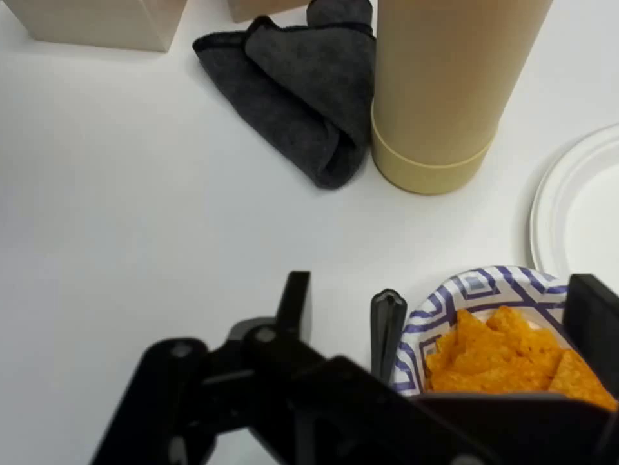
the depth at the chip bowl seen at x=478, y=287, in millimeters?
~310 millimeters
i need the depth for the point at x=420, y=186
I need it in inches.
~14.2 inches
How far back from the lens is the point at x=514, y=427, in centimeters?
~8.5 centimeters
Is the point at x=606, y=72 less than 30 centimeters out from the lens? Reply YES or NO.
NO
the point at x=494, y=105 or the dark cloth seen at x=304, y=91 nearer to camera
the point at x=494, y=105
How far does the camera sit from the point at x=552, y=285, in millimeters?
~300 millimeters
